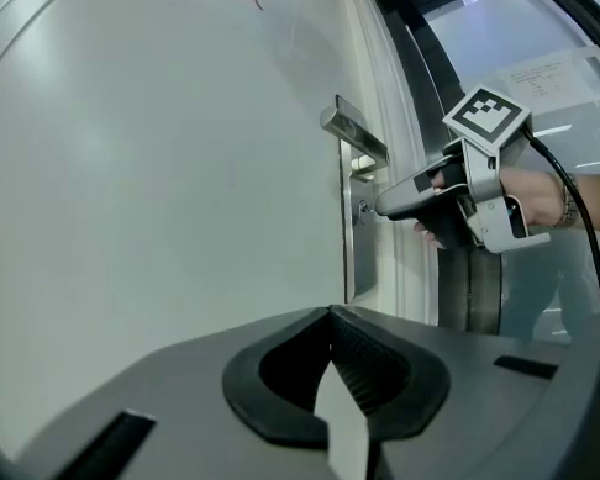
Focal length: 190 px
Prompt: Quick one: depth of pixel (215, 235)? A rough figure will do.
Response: 0.15 meters

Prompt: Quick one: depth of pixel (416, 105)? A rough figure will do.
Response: 0.47 meters

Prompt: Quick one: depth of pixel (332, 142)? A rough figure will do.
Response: 0.24 meters

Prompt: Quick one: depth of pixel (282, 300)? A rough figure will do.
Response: 0.19 meters

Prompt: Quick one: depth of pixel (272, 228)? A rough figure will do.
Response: 0.19 meters

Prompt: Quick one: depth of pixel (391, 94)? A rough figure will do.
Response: 0.31 meters

